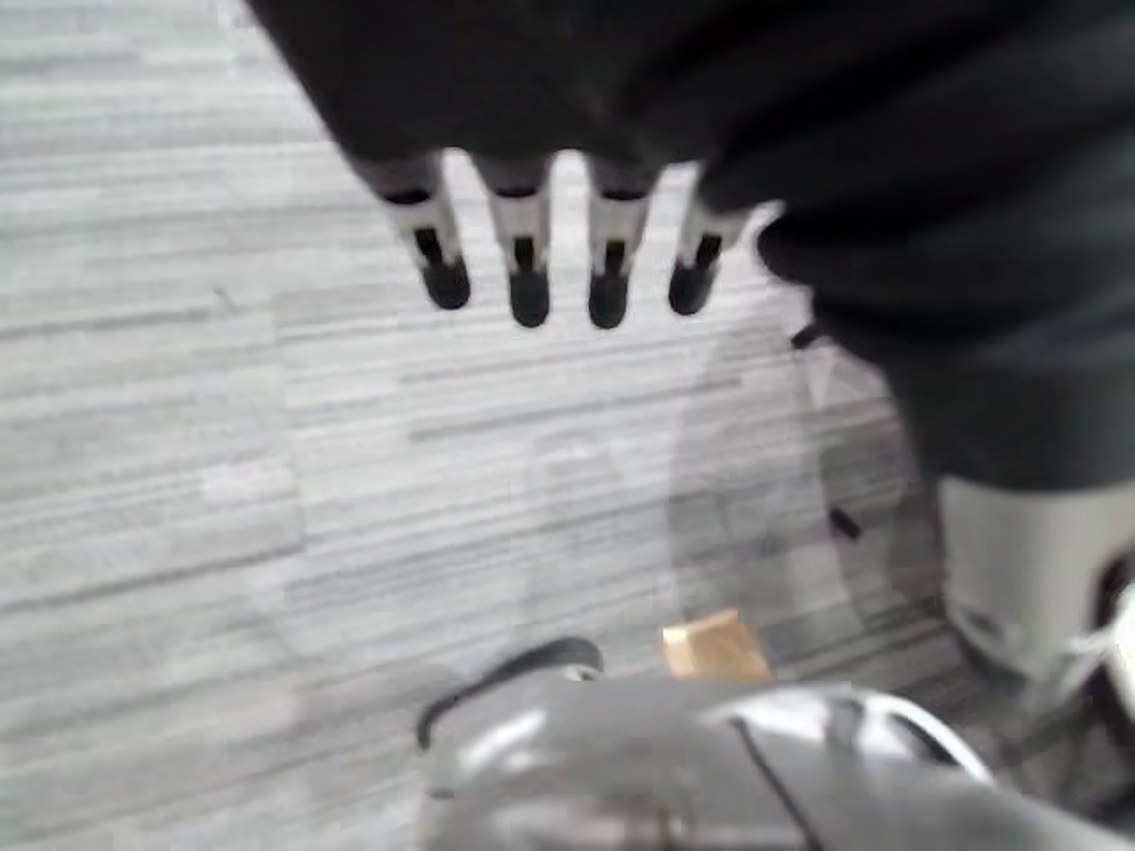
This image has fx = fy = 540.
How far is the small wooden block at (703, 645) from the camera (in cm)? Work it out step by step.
Real size: about 9.6 cm
Edge pixels: (664, 645), (758, 645)
Apparent size = 758 - 664 = 94 px
Depth = focal length * real size / apparent size = 540 * 9.6 / 94 = 55.1 cm
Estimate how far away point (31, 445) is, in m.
0.438
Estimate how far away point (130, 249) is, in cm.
49.4
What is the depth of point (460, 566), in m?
0.485
